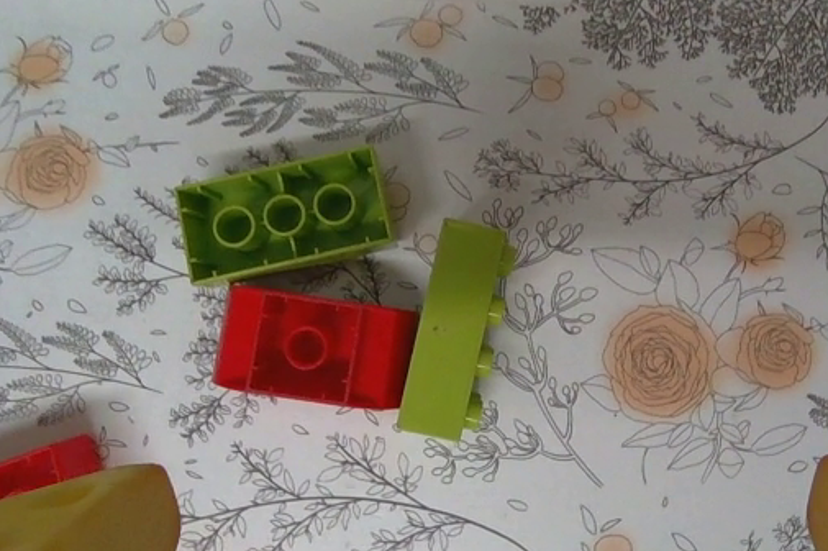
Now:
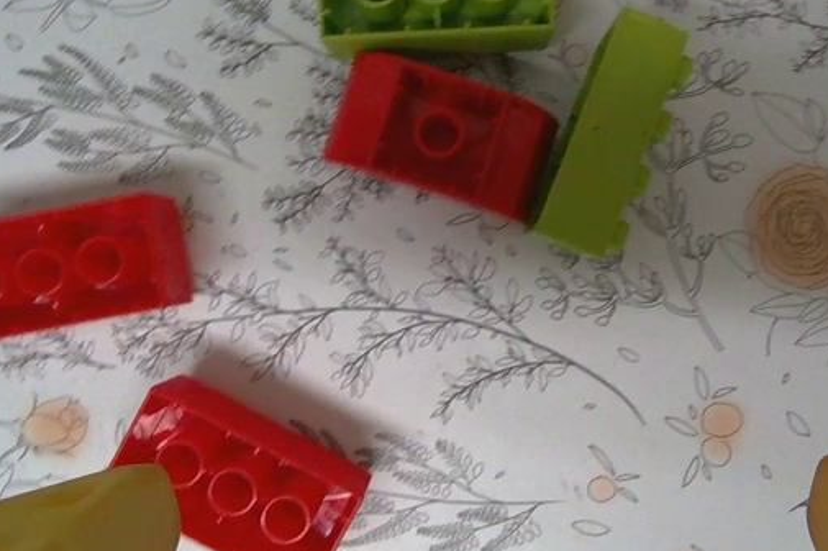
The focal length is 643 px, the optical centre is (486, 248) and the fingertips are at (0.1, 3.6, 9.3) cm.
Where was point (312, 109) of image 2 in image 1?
[203, 330]
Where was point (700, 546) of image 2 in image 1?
out of view
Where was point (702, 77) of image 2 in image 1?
[543, 244]
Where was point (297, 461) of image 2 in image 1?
out of view
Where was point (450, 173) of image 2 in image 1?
[321, 380]
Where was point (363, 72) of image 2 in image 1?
[233, 306]
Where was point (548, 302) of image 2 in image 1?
[437, 469]
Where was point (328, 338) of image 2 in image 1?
[244, 535]
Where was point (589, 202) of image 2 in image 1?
[439, 394]
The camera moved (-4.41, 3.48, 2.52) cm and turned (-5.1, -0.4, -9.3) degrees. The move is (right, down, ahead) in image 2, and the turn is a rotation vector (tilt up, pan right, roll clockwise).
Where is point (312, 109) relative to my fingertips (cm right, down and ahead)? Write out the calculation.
Match in image 1: (203, 330)
Lens distortion: small
Without the rotation = (203, 330) rotated by (5.1, 0.4, 9.3) degrees = (205, 226)
Shift in y = 226 - 109 = 117 px
Pixels from centre = 226 - 248 = -22 px
Depth = (focal length * move down - pixels from centre * move ahead) / shift = (643 * 3.48 - (-22) * 2.52) / 117 = (2237.64 - (-55.44)) / 117 = 2293.08 / 117 = 19.6 cm
Right of the camera = (x - centre x) * depth / focal length = (312 - 486) * 19.6 / 643 = -5.3 cm
Down from the camera = (y - centre y) * depth / focal length = (109 - 248) * 19.6 / 643 = -4.2 cm
Offset = (right, down, depth) - fingertips = (-5.3, -4.2, 19.6) - (0.1, 3.6, 9.3) = (-5.4, -7.8, 10.3) cm
Between the fingers? no
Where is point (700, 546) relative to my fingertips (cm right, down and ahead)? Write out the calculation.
Match in image 1: out of view, so can't triangulate
Estimated depth: about 19.6 cm
Right of the camera = (x - centre x) * depth / focal length = (700 - 486) * 19.6 / 643 = 6.5 cm
Down from the camera = (y - centre y) * depth / focal length = (546 - 248) * 19.6 / 643 = 9.1 cm
Offset = (right, down, depth) - fingertips = (6.5, 9.1, 19.6) - (0.1, 3.6, 9.3) = (6.4, 5.5, 10.3) cm
Between the fingers? no
